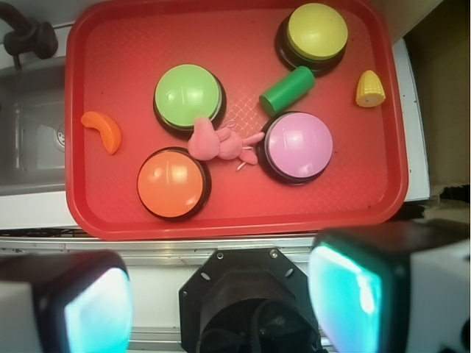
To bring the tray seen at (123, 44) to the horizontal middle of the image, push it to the right.
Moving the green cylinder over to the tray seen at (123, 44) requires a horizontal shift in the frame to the left.
